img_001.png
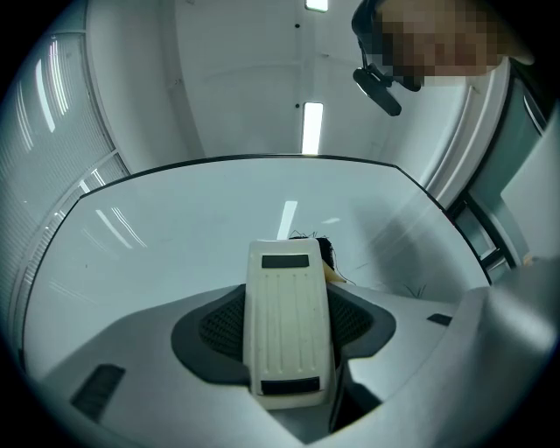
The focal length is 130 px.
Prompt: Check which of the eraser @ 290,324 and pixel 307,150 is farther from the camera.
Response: Pixel 307,150.

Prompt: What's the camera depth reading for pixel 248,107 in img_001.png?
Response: Approximately 1.28 meters.

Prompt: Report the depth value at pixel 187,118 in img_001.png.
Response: Approximately 1.21 meters.

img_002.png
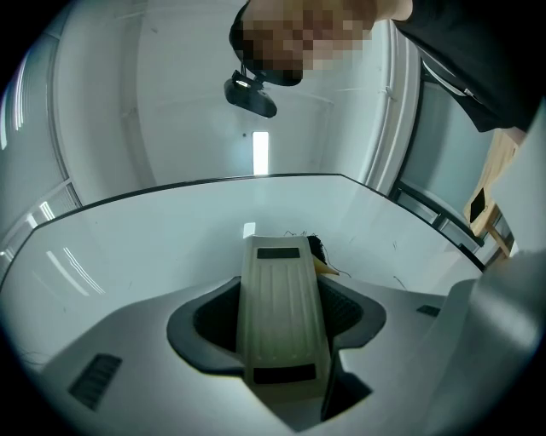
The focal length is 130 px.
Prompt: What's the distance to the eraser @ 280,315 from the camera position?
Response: Approximately 0.08 meters.

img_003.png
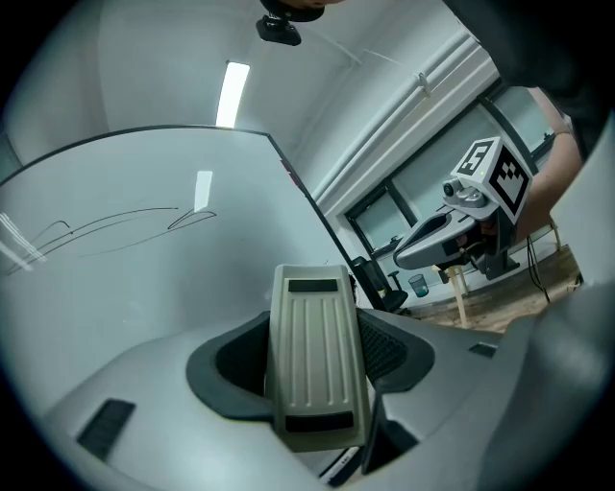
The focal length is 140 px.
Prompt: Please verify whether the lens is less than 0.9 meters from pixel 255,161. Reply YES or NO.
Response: YES.

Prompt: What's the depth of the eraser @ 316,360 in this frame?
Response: Approximately 0.07 meters.

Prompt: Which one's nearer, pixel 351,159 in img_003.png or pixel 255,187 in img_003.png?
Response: Pixel 255,187 in img_003.png.

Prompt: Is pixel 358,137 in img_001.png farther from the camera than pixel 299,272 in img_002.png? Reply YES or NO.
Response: YES.

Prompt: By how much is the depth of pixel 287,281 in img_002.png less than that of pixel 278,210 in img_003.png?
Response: 0.24 meters.

